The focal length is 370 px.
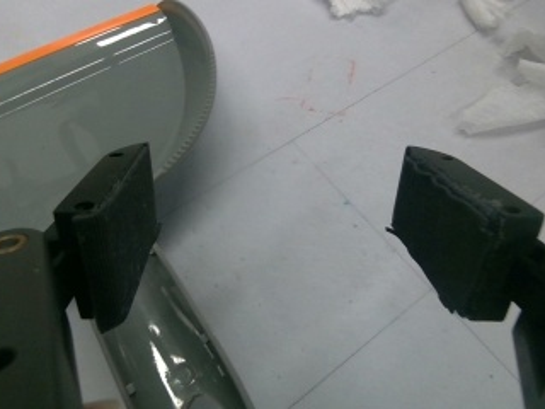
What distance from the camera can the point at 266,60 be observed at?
8.44 inches

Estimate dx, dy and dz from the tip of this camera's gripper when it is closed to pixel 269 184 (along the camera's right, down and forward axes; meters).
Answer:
(-0.001, -0.005, 0.067)

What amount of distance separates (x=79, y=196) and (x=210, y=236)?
8.6 centimetres

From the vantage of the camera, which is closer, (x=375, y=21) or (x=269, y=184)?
(x=269, y=184)

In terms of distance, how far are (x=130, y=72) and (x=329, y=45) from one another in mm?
117

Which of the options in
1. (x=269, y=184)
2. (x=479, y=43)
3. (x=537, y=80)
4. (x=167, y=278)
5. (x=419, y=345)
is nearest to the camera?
(x=167, y=278)

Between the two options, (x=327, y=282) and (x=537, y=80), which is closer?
(x=327, y=282)

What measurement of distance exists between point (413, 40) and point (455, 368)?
0.182 meters

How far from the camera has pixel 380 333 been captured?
14.4 centimetres

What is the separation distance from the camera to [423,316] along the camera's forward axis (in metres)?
0.148

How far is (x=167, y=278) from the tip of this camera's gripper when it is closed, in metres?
0.045

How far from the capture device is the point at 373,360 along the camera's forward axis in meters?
0.140

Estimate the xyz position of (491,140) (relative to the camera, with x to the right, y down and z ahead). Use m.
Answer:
(0.110, -0.032, 0.190)

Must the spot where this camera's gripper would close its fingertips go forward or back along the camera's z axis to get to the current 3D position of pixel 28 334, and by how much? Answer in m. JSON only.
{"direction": "back", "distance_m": 0.055}

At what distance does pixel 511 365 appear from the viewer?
139 mm

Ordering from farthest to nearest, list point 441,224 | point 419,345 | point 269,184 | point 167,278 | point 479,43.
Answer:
point 479,43, point 269,184, point 419,345, point 167,278, point 441,224

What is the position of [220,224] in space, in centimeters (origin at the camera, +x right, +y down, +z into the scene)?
(-2.3, 0.9, 16.5)

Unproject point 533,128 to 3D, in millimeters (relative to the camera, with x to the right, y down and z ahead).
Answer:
(134, -39, 195)

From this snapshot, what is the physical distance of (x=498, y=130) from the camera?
19.4cm

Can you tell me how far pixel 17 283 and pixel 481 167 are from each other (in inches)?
7.50

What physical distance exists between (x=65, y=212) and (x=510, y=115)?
0.212 meters

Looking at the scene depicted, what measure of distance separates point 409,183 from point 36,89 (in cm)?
20.1

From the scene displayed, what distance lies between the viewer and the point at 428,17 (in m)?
0.235

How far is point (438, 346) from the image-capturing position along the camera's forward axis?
14.2 centimetres

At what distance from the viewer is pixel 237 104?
0.198 meters

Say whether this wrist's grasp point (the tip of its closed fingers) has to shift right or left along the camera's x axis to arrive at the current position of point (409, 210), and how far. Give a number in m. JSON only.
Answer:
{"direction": "right", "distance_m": 0.038}

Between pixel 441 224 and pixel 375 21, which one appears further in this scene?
pixel 375 21
